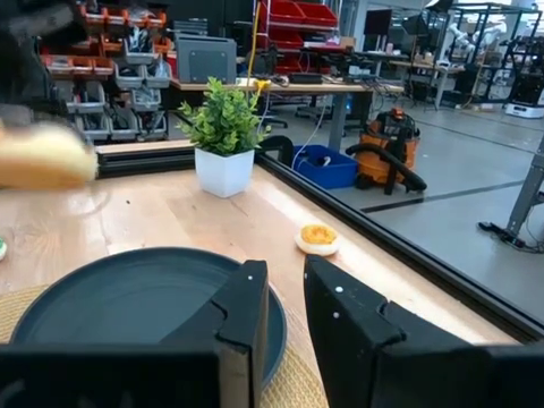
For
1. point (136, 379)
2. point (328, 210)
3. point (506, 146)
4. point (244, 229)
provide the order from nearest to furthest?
point (136, 379) < point (244, 229) < point (328, 210) < point (506, 146)

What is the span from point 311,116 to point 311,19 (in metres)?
0.961

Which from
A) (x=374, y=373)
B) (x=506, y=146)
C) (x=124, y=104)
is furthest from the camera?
(x=506, y=146)

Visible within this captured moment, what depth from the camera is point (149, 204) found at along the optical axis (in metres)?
0.502

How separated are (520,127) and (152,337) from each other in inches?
256.54

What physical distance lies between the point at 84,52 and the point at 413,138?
2.200m

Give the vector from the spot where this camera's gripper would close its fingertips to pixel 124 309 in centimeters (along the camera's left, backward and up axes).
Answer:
(12.8, -19.0, -7.0)

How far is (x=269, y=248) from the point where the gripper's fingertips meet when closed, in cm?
32.2

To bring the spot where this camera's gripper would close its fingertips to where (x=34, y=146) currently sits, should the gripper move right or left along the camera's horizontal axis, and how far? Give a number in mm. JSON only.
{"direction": "left", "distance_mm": 140}

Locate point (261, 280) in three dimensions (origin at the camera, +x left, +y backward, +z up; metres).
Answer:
(0.003, -0.085, -0.018)

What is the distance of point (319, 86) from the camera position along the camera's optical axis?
2.637 metres

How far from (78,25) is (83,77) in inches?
72.60

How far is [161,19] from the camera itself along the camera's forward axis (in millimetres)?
1810

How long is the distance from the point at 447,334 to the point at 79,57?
7.049 ft

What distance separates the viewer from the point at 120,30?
1.761 meters

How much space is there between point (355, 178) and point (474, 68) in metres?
3.654

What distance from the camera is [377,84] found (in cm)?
323.7

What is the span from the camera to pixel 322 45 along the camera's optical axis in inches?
142.92

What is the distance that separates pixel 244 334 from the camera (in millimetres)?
61

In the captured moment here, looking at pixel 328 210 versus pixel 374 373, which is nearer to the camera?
pixel 374 373

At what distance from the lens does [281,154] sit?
0.733m

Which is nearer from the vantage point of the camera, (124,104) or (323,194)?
(323,194)

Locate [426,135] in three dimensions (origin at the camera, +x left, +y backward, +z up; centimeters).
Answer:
(-196.0, -478.7, 87.2)

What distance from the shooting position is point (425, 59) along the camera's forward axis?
16.528ft

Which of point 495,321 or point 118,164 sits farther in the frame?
point 118,164

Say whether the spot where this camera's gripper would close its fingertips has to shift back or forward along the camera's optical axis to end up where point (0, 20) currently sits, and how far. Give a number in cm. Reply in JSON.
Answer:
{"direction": "forward", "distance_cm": 10.8}

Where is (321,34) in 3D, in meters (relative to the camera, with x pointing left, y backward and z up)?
(-0.518, -3.938, 1.803)
